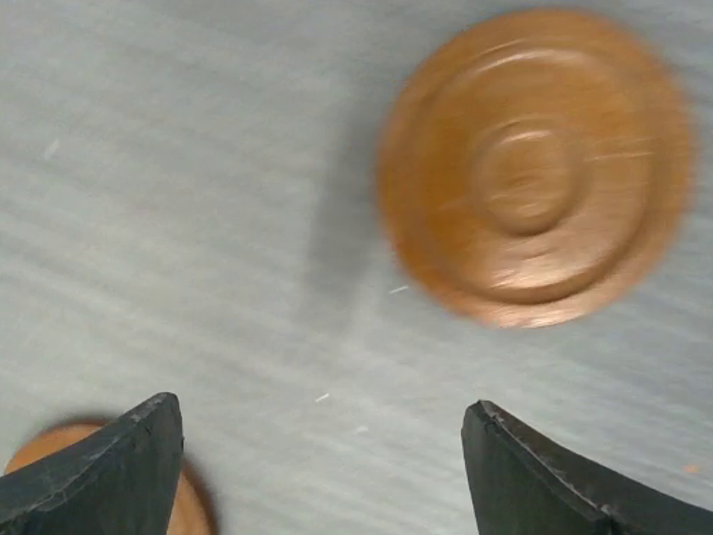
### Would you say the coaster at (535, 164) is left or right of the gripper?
right

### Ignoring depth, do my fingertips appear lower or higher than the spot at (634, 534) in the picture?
higher

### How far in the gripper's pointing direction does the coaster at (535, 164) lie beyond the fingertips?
approx. 101 mm

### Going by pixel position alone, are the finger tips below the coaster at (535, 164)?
yes

